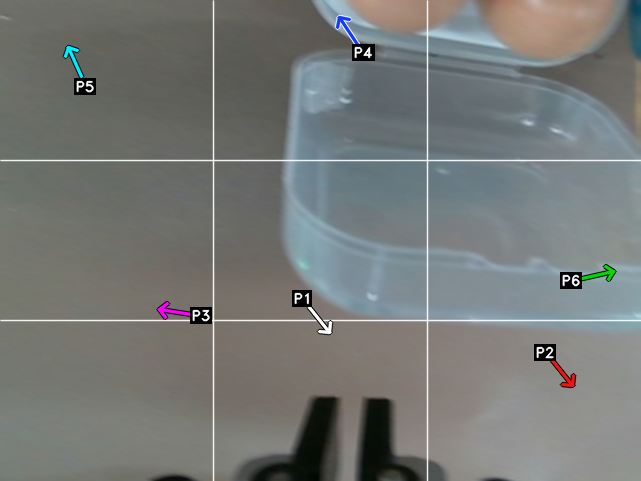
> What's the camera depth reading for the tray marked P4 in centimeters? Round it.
18 cm
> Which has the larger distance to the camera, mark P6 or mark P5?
mark P5
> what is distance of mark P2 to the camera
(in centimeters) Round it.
40 cm
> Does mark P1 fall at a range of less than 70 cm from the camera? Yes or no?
yes
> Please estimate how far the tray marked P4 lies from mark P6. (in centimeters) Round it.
11 cm
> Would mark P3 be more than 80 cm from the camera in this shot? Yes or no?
no
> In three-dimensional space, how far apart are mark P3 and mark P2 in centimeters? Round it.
28 cm
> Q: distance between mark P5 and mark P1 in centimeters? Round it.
20 cm
